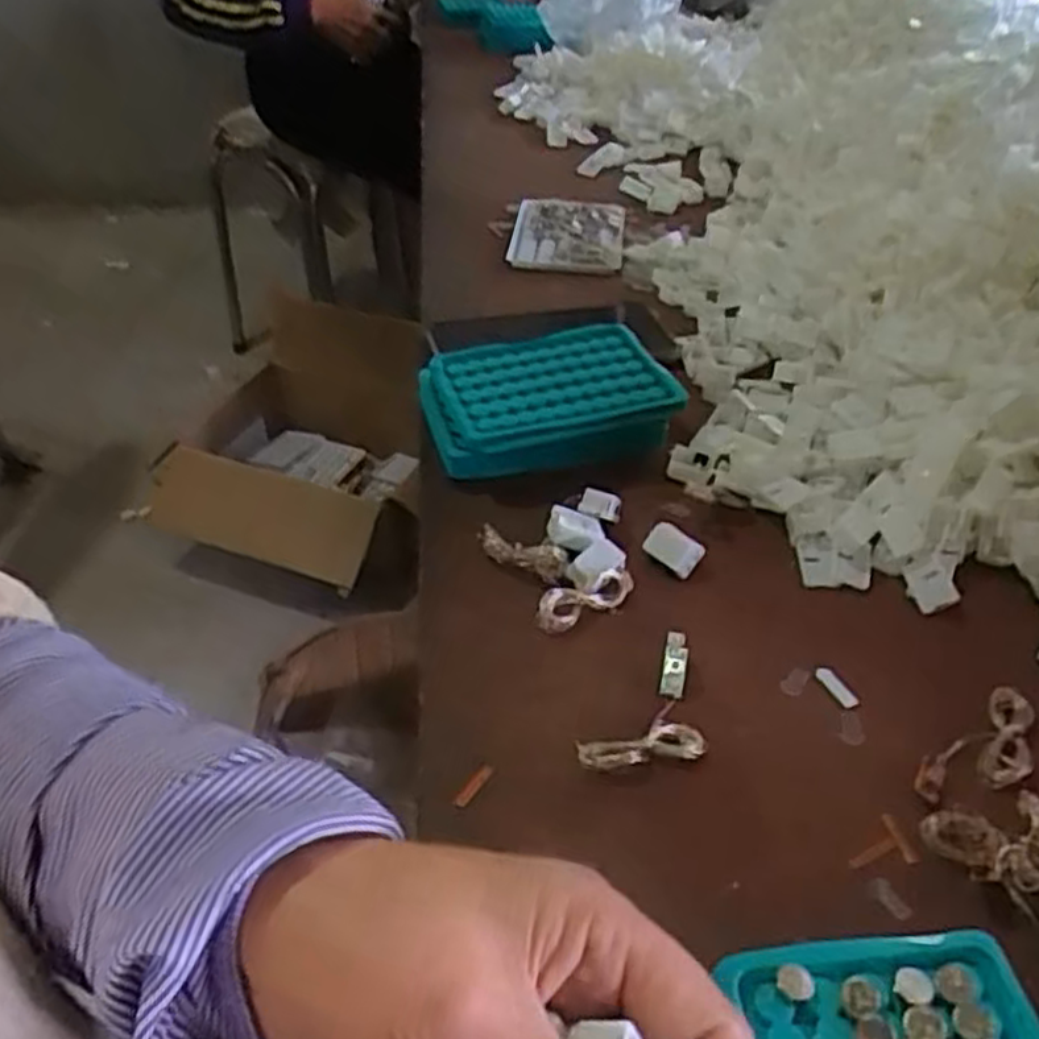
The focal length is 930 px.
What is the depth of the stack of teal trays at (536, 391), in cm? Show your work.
Endpoints: (427, 427), (680, 381)
Physical size ≈ 15.6 cm
Apparent size = √((680 - 427)² + (427 - 381)²) = 257 px
Depth = focal length · physical size / apparent size = 930 · 15.6 / 257 = 56.5 cm
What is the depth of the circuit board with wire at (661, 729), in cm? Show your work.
Endpoints: (671, 630), (670, 759)
Physical size ≈ 5.6 cm
Apparent size = √((671 - 670)² + (759 - 630)²) = 129 px
Depth = focal length · physical size / apparent size = 930 · 5.6 / 129 = 40.4 cm
